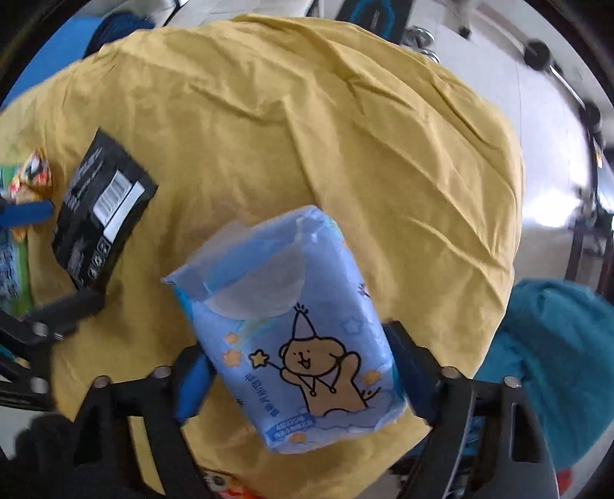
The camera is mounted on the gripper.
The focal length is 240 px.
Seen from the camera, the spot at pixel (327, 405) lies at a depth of 3 inches.
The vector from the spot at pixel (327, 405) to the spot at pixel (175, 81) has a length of 7 inches.
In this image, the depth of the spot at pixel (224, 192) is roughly 4 inches.
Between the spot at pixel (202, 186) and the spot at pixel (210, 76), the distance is 2 inches.
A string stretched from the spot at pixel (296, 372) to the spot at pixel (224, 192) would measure 3 inches.
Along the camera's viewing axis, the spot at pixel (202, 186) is 4 inches out.
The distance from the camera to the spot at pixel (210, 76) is 3 inches.
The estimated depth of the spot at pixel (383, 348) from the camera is 3 inches.
